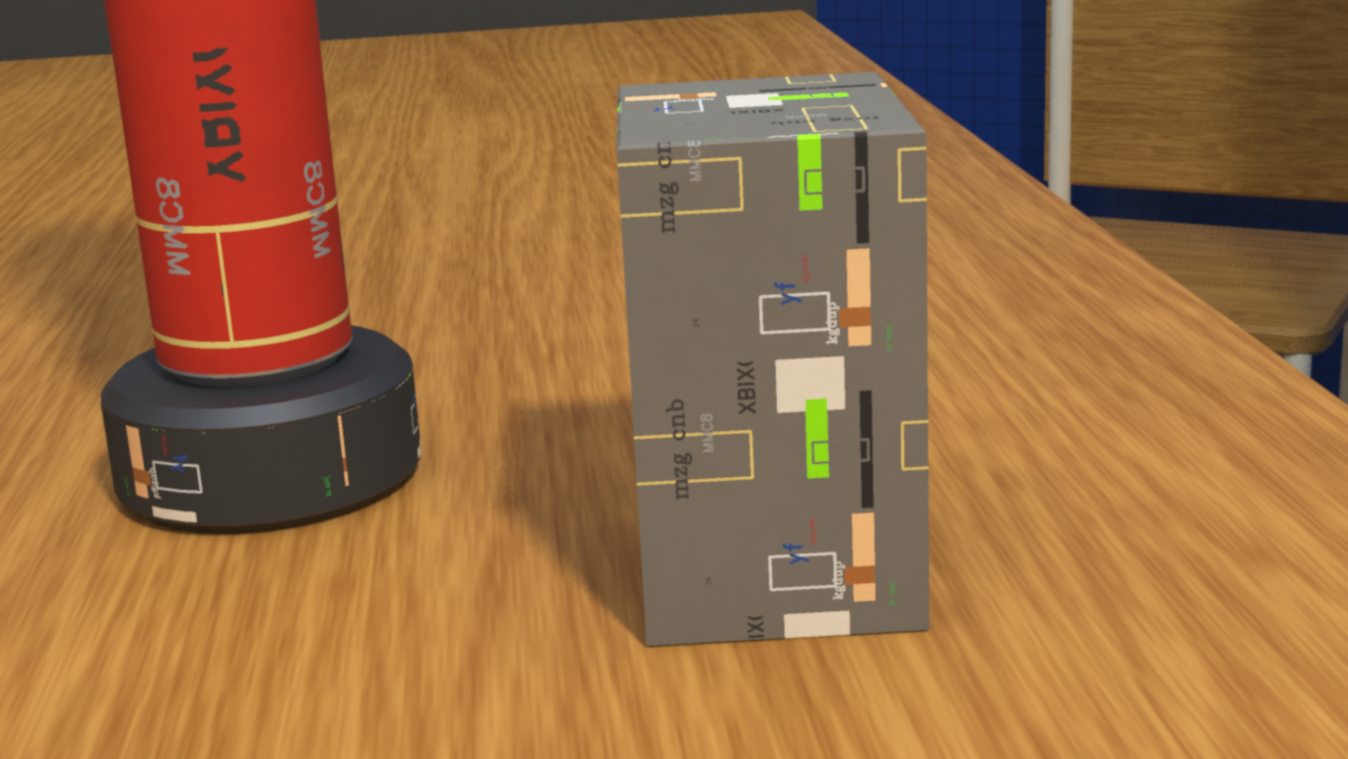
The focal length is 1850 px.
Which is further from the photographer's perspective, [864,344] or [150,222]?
[150,222]

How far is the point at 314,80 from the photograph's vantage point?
0.482m

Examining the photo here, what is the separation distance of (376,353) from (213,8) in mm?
107

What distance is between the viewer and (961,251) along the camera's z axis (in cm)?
72.0

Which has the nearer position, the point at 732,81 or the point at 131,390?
the point at 732,81

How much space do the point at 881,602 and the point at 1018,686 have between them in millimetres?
38

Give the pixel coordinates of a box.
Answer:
(777, 356)

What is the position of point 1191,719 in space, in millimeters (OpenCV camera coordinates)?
(104, 68, 370)

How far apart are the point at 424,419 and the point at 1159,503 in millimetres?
221

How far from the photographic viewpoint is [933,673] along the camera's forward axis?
39.4 cm

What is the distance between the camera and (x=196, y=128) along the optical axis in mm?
465

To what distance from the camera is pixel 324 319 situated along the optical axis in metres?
0.494

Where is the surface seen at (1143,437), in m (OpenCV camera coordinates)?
(0.132, 0.016, 0.520)

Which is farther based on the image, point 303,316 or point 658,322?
point 303,316

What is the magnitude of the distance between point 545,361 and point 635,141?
0.241m

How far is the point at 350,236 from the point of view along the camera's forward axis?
0.795 m

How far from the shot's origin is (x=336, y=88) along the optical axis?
46.28 inches

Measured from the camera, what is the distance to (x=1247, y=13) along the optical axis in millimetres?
2234
